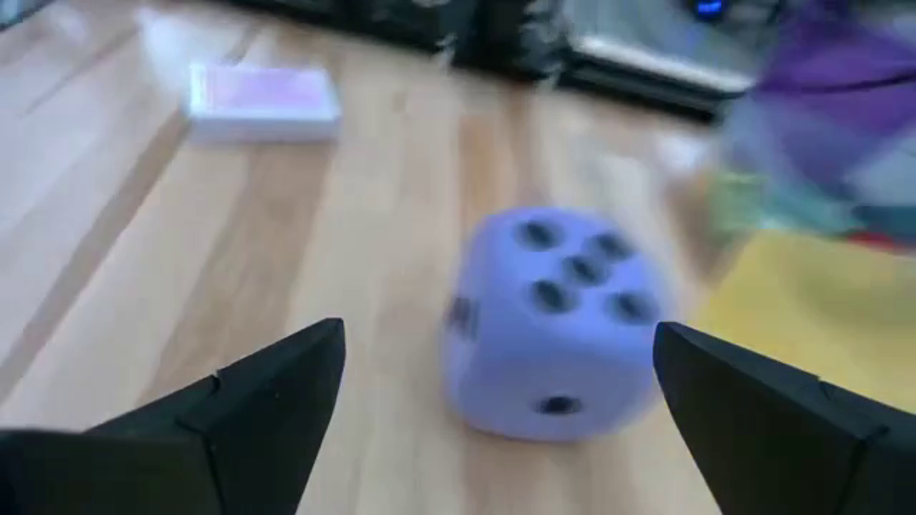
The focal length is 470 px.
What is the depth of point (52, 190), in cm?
24.3
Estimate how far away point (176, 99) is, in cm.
31.8
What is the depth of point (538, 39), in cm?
47.4
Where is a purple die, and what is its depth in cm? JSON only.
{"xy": [548, 331], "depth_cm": 16.3}
